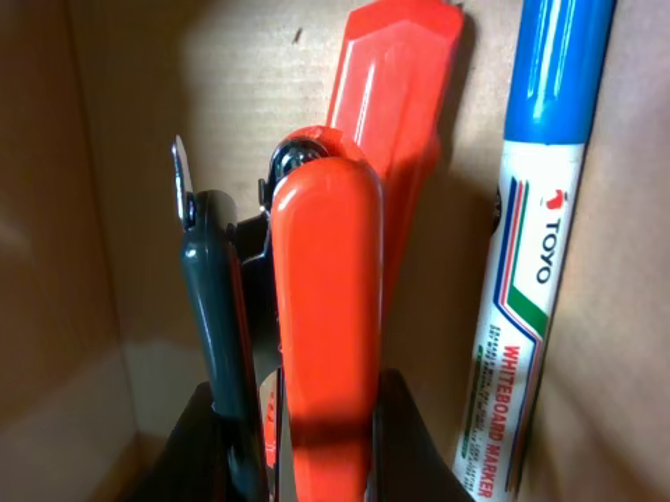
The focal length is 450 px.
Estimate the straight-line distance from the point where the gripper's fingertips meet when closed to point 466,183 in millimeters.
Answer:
67

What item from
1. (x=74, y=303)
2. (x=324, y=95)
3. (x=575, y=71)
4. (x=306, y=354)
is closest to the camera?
(x=306, y=354)

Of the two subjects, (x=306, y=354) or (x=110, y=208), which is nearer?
(x=306, y=354)

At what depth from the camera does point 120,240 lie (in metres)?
0.141

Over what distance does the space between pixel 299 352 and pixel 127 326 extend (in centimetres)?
10.9

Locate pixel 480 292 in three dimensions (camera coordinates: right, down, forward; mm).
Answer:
(37, 11, 120)

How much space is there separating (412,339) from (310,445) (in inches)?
2.29

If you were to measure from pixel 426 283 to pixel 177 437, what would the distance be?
2.99 inches

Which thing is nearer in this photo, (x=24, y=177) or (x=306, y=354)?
(x=306, y=354)

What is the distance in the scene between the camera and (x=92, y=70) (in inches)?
4.87

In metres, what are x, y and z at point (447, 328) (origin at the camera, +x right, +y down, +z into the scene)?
(0.030, 0.021, 0.125)

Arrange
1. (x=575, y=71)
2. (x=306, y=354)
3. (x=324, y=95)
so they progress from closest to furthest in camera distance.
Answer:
(x=306, y=354), (x=575, y=71), (x=324, y=95)

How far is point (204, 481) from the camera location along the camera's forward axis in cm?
6.2

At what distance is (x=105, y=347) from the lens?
151 millimetres

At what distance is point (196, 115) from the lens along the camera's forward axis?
4.79 inches

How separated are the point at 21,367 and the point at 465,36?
145mm

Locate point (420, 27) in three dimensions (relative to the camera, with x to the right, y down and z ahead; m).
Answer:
(0.017, -0.046, 0.094)

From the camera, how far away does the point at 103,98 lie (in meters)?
0.126

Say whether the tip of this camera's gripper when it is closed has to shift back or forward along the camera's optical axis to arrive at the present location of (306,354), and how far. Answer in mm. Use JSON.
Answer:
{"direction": "back", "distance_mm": 26}

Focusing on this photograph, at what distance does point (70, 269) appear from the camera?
0.439ft

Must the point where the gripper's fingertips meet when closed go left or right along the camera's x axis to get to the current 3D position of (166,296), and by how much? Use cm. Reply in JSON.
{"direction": "left", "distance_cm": 4.6}

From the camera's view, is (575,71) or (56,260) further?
(56,260)

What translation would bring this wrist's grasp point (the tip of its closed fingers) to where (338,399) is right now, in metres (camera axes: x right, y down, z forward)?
(0.009, -0.011, -0.022)

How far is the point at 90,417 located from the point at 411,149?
0.137m

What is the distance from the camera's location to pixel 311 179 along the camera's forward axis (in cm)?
5.8

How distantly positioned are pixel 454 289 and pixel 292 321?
6.6 cm

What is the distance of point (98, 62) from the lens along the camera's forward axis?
122 mm
